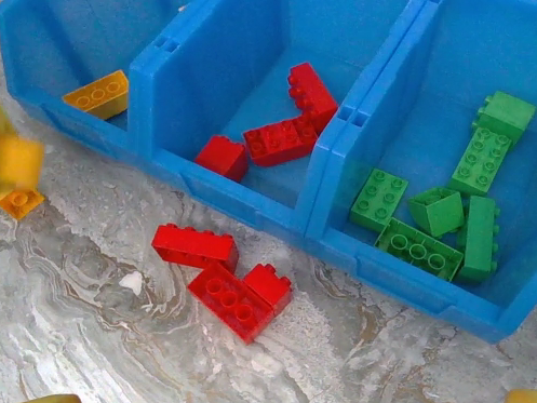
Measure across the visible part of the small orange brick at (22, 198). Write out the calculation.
Real size ≈ 3.0 cm
Edges: (7, 211), (34, 190)
Apparent size = √((34 − 7)² + (211 − 190)²) = 34 px
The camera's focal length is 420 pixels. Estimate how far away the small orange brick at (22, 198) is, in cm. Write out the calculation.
Depth = focal length × real size / apparent size = 420 × 3.0 / 34 = 37.1 cm
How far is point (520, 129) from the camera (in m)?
0.356
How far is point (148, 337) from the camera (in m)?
0.335
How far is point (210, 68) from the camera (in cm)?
35.2
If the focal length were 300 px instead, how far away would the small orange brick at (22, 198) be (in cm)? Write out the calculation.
Depth = focal length × real size / apparent size = 300 × 3.0 / 34 = 26.5 cm
